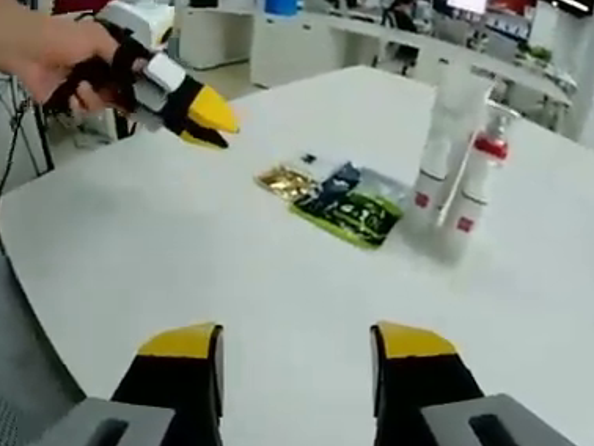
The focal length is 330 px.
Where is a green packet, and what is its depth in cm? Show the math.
Pixel: (359, 203)
Opposite edges: (319, 184), (395, 222)
Size in the image = sqrt((395 - 319)**2 + (222 - 184)**2) = 85 px
Real size ~ 11.0 cm
Distance from the camera = focal length * real size / size in the image = 330 * 11.0 / 85 = 42.7 cm
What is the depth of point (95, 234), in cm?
31.0
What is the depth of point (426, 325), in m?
0.26
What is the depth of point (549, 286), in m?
0.30
